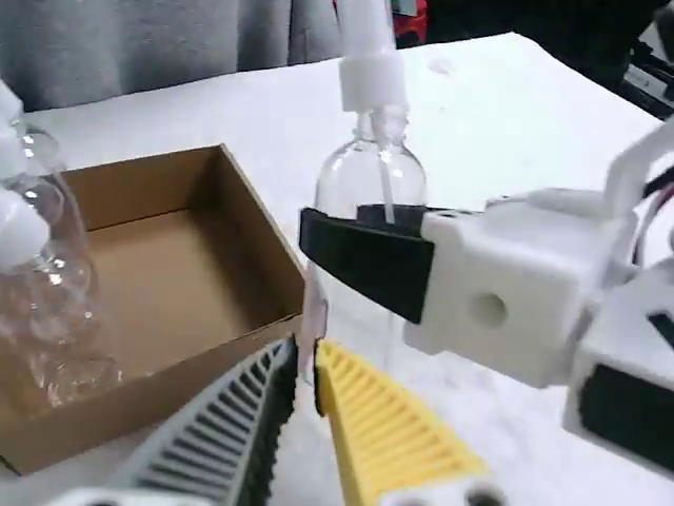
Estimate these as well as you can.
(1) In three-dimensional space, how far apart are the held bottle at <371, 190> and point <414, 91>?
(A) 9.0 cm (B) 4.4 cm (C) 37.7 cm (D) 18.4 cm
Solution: (C)
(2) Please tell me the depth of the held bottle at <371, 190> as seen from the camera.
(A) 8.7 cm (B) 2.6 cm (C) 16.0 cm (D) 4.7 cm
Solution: (C)
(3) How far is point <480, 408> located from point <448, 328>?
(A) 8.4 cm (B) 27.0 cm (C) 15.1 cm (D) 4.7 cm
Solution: (C)
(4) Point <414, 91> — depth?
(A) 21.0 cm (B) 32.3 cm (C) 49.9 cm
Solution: (C)
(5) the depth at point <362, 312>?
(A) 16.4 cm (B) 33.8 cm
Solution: (A)
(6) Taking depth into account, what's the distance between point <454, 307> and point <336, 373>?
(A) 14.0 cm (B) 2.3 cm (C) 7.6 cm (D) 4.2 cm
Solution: (D)
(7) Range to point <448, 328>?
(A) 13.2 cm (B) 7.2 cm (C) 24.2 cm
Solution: (A)
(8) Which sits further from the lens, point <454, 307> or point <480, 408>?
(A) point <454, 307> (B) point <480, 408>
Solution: (B)
